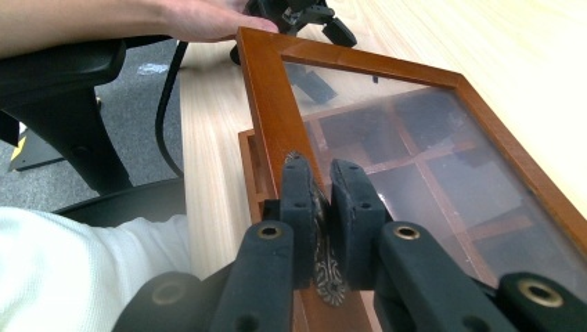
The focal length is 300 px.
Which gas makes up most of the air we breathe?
Nitrogen makes up about 78 percent of the air.
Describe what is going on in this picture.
A dark gripper reaches over a light wooden table toward a reddish-brown wooden box with compartments and a clear-paneled lid. A person's arm reaches in at the top, and white fabric is visible at the lower left. A dark chair and grey carpet can be seen beside the table.
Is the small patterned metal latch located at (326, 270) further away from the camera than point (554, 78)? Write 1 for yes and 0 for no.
0
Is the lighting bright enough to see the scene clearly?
Yes, the scene is brightly lit, with the right side of the table looking quite pale.
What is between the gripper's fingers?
An ornate, patterned metal piece on the front of the wooden frame is between the fingers.
